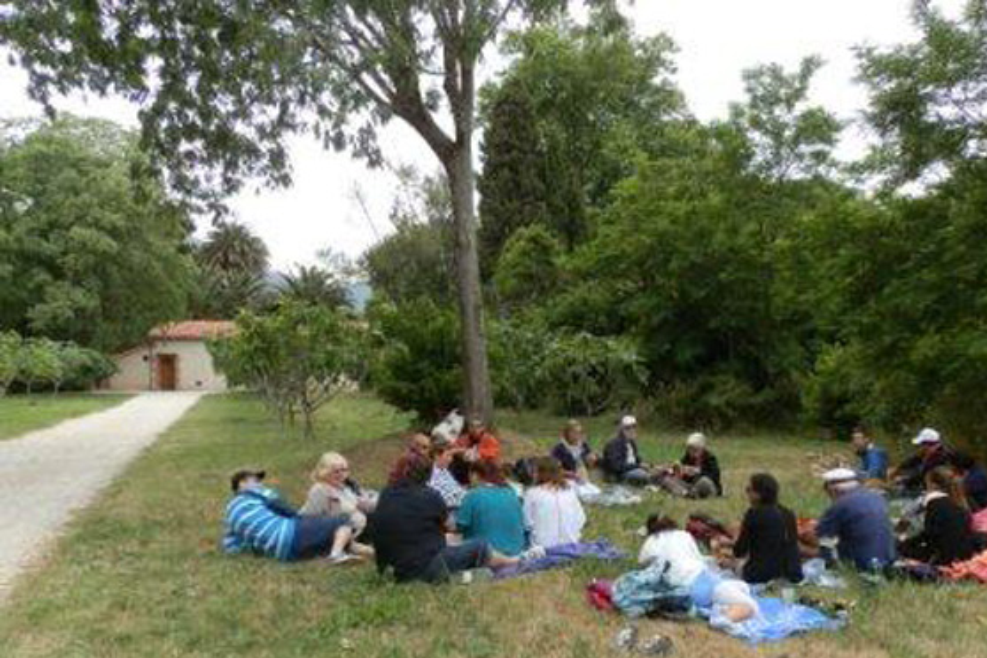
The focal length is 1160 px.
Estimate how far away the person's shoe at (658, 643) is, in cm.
697.3
